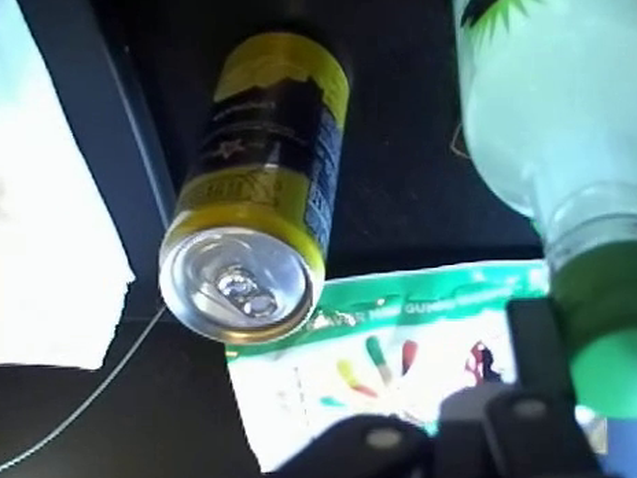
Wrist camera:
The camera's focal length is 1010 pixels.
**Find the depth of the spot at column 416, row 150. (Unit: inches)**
Around 19.0in.

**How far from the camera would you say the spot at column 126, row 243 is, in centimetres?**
49.2cm from the camera.

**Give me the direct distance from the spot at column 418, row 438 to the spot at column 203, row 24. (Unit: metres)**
Approximately 0.358m.

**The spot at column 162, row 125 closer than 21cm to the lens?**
No.

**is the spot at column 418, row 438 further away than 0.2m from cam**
No.

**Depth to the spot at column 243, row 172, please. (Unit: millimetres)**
359mm, roughly.

